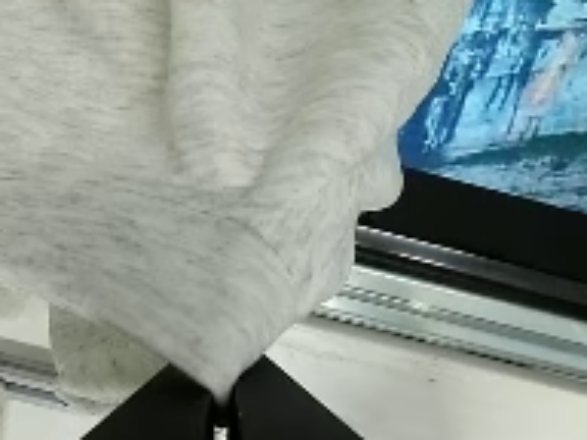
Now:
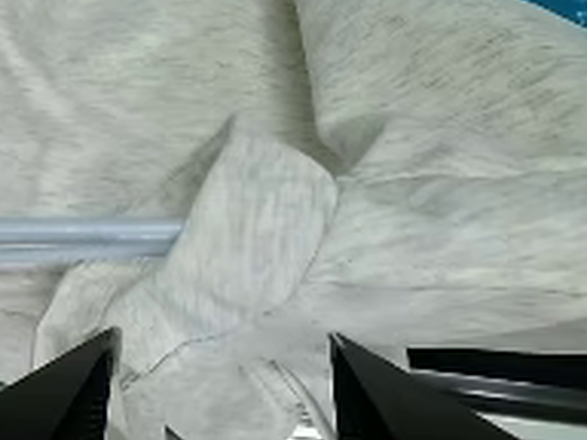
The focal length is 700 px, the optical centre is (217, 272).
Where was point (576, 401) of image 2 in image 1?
[519, 281]
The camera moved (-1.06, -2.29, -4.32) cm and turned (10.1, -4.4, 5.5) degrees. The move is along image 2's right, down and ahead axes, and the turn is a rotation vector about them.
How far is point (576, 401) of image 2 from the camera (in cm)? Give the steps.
Same point in image 1: (519, 281)
Lens distortion: small
Corrected for the turn = (519, 281) rotated by (-10.1, 4.4, -5.5) degrees = (596, 375)
Disparity in y = 375 − 401 = -26 px
Pixels from centre = 375 − 272 = 103 px
Depth = (focal length × move down − pixels from centre × move ahead) / disparity = (700 × (-2.29) − 103 × (-4.32)) / (-26) = (-1603 − (-444.96)) / (-26) = -1158.04 / (-26) = 44.5 cm
